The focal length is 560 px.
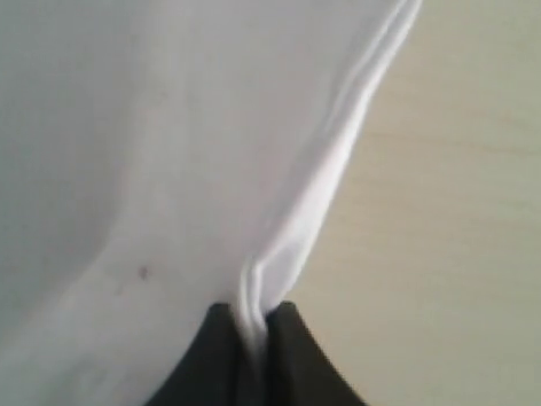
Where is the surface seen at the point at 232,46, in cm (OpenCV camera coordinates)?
(-1.0, -3.9, 14.1)

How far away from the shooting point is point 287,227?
0.158 metres

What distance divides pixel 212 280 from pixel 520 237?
0.092 m

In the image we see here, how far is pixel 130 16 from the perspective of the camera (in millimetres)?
133

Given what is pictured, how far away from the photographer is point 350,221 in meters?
0.161

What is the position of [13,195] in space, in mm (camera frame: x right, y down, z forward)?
(-66, -2, 144)

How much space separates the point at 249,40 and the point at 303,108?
0.022m

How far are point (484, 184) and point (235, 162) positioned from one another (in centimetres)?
7.1

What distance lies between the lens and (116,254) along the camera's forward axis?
154mm

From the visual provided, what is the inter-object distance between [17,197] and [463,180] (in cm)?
12.1

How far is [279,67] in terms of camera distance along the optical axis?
0.144 m

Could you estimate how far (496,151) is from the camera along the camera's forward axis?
0.524 ft

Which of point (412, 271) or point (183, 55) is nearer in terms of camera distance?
point (183, 55)

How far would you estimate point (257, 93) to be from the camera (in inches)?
5.72

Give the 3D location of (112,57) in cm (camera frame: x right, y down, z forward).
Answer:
(-3.8, -3.5, 13.6)

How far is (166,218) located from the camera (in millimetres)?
152

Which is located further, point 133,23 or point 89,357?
point 89,357

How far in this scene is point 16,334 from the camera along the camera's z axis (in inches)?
6.16

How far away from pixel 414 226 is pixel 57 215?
9.9 cm

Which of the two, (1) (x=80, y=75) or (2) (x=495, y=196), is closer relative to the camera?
(1) (x=80, y=75)

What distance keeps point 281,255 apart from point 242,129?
0.125 feet
